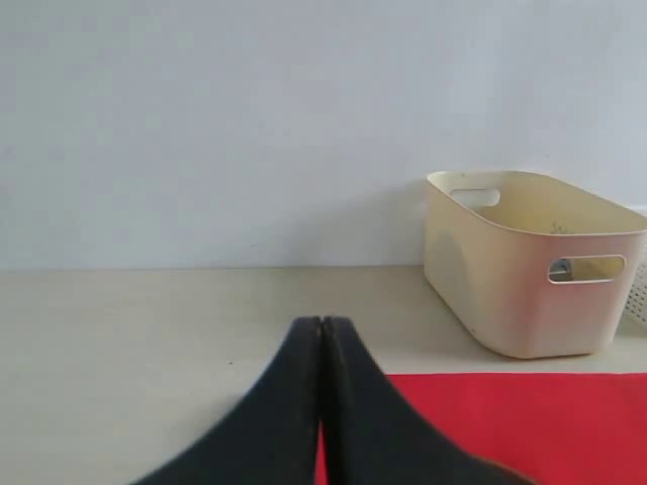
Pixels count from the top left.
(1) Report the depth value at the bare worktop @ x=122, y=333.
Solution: Depth: 0.540m.
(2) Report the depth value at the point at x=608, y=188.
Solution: Depth: 0.706m.
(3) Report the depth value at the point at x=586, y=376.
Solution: Depth: 0.475m.
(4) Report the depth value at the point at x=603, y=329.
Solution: Depth: 0.509m.
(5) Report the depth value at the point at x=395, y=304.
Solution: Depth: 0.615m.
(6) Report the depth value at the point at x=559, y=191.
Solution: Depth: 0.638m.
